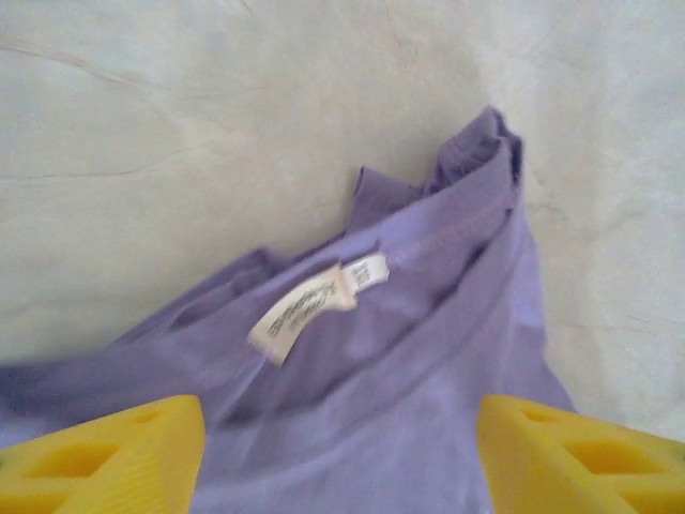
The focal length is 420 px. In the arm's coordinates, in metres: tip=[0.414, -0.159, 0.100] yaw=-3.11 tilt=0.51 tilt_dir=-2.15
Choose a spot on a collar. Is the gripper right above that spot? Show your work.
Collar: pixel (450, 281)
Where the gripper would land: (282, 344)
Gap right in the picture ≈ 0.071 m
Gap up in the picture ≈ 0.022 m
Picture right, in the arm's axes = (cos(yaw), sin(yaw)) = (cos(-3.11), sin(-3.11)) = (-1.000, -0.032)
Picture up, in the arm's axes = (-sin(yaw), cos(yaw)) = (0.032, -1.000)
Move = gap right × picture right + gap up × picture up = 0.071 × (-1.000, -0.032) + 0.022 × (0.032, -1.000) = (-0.070, -0.024) m
Target = tip + move = (0.414, -0.159) + (-0.070, -0.024) = (0.344, -0.183) m
Length of the move = √((-0.070)² + (-0.024)²) = 0.074 m
Lined up (within 0.02 m)? 0.074 ≥ 0.02, so no
